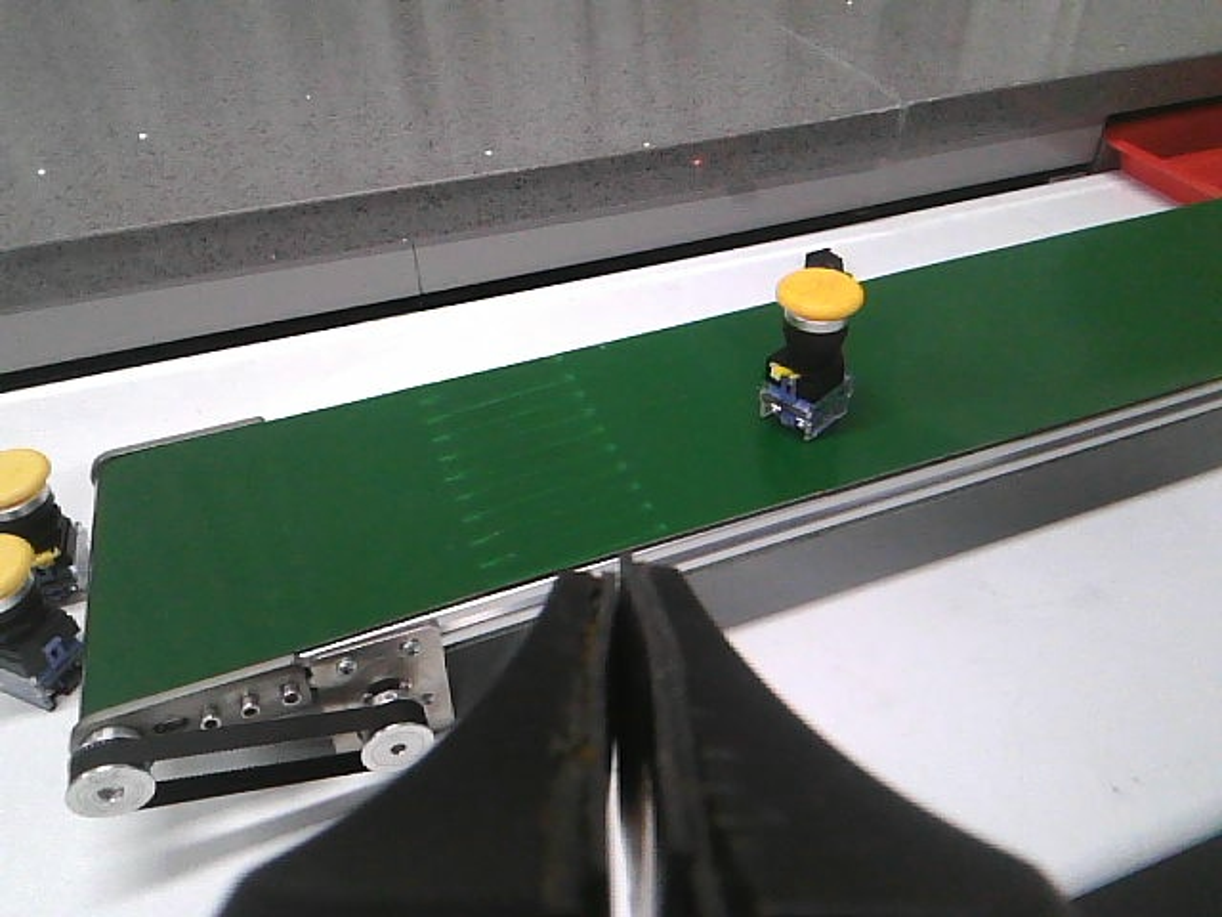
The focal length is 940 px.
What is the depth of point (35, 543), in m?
0.44
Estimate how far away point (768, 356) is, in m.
0.50
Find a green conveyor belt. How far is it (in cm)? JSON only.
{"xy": [260, 543], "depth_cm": 40.2}
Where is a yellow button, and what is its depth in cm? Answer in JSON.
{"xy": [821, 295], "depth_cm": 43.3}
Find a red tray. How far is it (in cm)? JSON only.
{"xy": [1169, 151], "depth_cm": 82.7}
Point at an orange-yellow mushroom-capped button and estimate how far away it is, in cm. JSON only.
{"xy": [14, 549], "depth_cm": 39.6}
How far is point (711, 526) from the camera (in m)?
0.40
